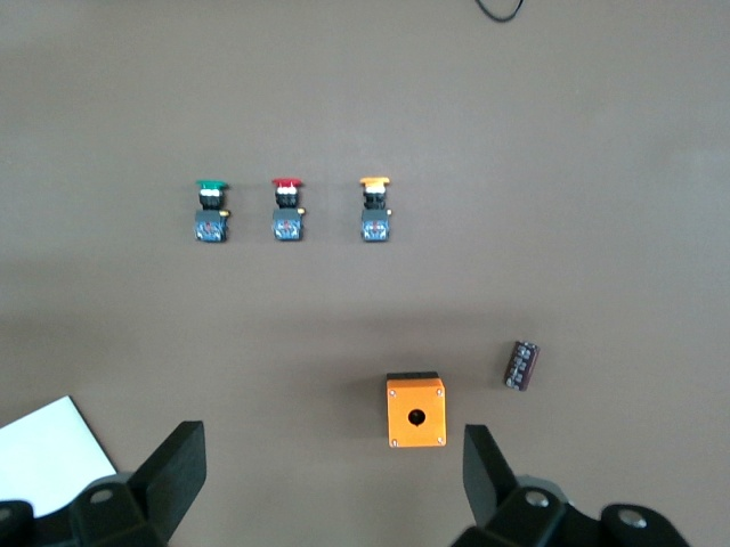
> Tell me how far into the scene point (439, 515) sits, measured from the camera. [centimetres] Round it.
64 cm
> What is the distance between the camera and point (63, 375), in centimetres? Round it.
63 cm
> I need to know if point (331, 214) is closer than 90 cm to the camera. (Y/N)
Y
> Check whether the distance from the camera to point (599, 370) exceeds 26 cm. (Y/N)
Y
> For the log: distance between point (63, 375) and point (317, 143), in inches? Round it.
19 in
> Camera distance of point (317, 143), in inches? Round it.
23 in
